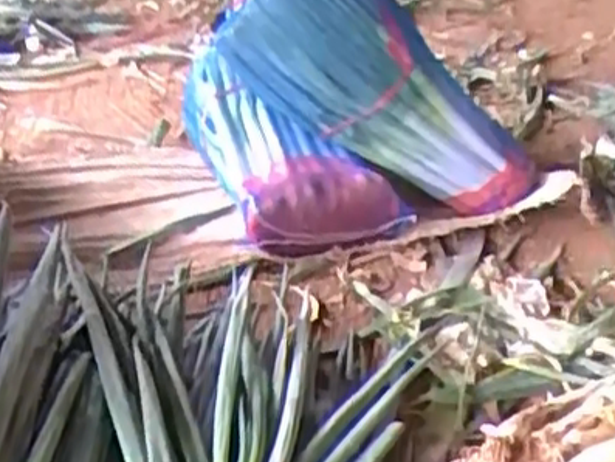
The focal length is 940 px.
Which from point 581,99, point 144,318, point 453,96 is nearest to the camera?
point 144,318

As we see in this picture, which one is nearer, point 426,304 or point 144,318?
point 144,318

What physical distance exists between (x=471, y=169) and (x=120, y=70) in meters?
1.100

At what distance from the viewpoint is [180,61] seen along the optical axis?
2.385 metres

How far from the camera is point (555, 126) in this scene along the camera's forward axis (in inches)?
87.57

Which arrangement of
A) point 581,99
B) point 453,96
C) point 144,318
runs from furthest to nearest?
point 581,99 > point 453,96 > point 144,318

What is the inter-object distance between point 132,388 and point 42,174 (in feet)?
3.233

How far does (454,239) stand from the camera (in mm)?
1622

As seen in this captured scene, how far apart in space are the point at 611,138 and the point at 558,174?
0.414 metres

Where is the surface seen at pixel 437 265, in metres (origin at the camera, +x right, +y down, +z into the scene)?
(0.224, 0.060, 1.602)

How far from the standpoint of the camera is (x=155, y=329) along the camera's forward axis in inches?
45.82

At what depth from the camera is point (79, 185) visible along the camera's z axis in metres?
1.870

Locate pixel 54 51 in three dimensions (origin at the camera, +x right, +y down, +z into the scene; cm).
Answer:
(-66.8, -47.4, 257.0)

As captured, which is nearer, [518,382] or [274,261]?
[518,382]

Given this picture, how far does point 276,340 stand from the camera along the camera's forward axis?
1212 mm

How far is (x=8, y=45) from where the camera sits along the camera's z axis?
8.558 ft

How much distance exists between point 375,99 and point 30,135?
2.921 feet

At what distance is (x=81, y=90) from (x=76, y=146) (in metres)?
0.404

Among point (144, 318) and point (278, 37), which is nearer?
point (144, 318)

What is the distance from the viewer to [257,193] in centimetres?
155.9

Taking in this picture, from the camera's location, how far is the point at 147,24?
8.810ft

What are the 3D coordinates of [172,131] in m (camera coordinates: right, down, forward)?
(-0.275, -0.204, 1.960)

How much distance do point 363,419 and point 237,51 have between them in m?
0.732
